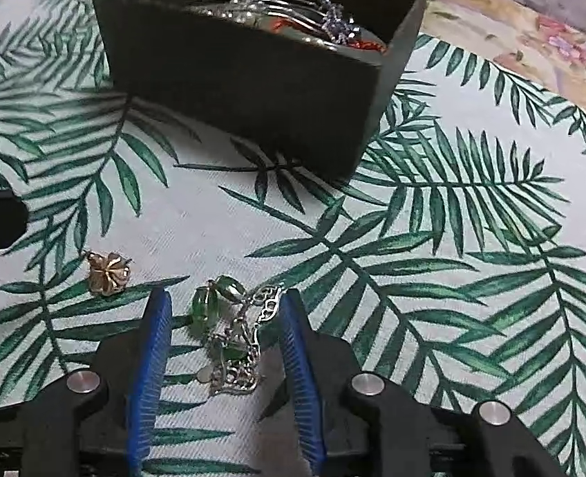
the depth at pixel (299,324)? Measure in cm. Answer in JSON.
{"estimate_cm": 10.8}
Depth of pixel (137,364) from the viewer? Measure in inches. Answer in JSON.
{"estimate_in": 3.4}
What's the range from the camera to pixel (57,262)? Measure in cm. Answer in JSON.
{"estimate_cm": 13.9}
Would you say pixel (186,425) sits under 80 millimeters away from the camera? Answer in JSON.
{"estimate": false}
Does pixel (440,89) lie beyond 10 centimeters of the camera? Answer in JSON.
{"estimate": true}
